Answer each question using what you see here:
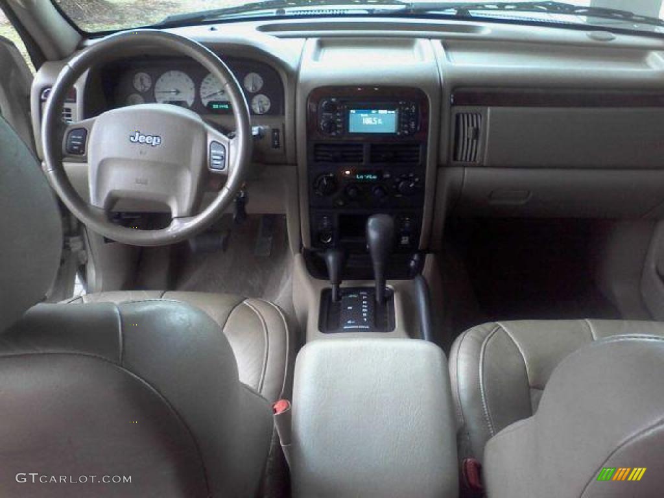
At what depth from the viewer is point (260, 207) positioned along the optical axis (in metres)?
2.04

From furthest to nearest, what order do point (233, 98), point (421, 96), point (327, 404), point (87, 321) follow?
point (421, 96) → point (233, 98) → point (327, 404) → point (87, 321)

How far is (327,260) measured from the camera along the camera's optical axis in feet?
6.43

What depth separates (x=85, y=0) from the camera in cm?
183

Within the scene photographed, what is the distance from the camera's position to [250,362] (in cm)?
148

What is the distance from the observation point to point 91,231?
2074mm

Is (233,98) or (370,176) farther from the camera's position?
(370,176)

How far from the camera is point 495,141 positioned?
1.76 m

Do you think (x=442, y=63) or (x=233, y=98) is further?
(x=442, y=63)

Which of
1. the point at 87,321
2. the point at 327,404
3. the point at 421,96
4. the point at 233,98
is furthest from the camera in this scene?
the point at 421,96

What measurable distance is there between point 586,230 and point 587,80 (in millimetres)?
870

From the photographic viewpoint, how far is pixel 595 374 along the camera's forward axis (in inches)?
27.7

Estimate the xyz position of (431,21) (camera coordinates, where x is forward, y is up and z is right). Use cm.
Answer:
(193, 71, 31)

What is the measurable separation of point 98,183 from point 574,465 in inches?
50.0

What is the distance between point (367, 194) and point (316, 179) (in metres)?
0.16

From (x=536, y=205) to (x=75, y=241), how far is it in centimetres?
152

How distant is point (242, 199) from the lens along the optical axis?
1.81 m

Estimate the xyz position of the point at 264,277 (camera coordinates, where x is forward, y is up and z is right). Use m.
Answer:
(2.43, -0.11, -0.27)

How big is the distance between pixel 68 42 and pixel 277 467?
4.40 ft

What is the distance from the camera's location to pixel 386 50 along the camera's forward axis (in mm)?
1823

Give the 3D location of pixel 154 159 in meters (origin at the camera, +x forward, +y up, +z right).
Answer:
(1.49, 0.22, -0.43)

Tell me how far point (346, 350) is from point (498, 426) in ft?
1.34

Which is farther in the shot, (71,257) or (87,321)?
(71,257)
